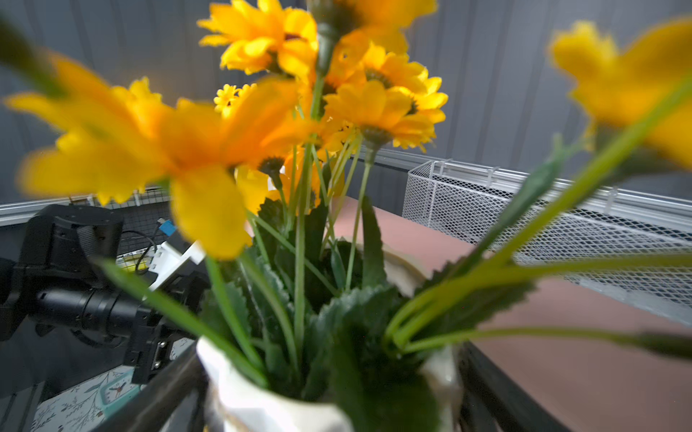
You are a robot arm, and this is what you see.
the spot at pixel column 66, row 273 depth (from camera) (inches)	9.9
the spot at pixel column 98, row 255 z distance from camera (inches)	10.2
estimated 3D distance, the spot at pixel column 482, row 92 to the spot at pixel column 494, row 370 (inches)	19.1
